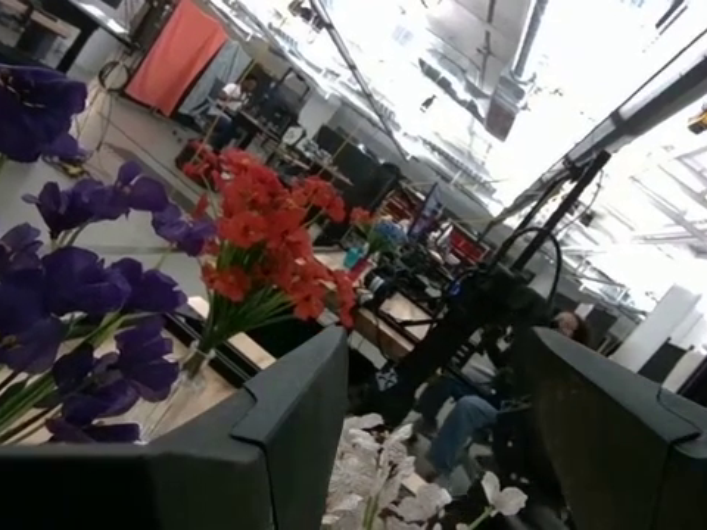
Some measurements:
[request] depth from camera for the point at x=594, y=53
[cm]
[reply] 297.7 cm.
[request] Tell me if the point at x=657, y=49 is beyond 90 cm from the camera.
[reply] Yes.
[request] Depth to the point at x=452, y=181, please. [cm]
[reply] 503.2 cm.
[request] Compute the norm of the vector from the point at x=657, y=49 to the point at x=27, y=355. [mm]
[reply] 2707 mm.
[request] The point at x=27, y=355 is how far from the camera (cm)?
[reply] 14.1 cm.
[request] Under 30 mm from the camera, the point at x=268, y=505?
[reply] No.
